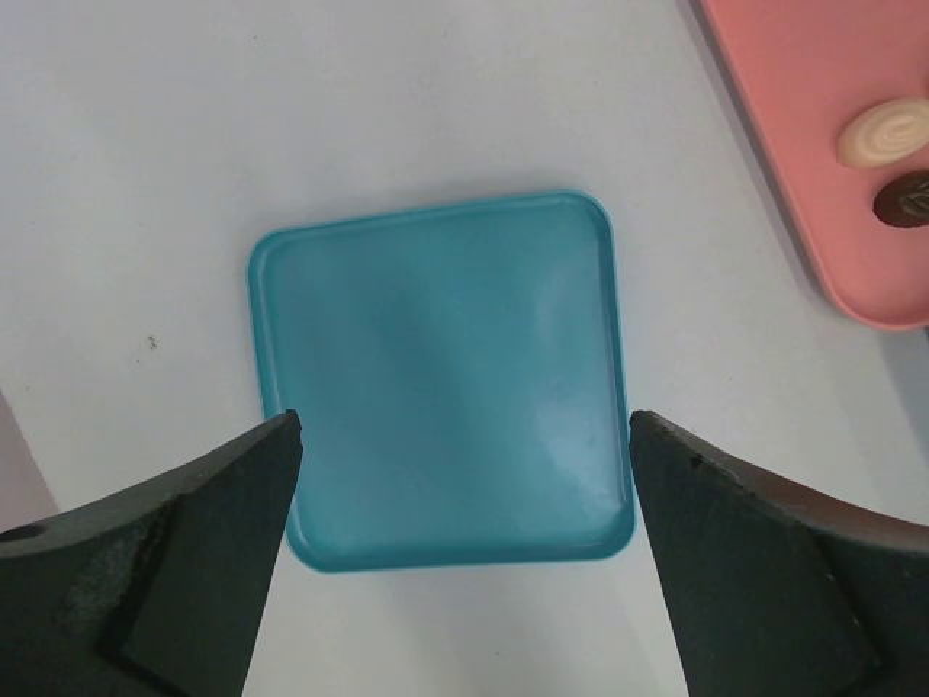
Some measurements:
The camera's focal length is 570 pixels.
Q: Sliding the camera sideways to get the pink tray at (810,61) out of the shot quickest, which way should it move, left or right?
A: left
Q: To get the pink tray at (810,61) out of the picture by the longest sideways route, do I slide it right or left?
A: left
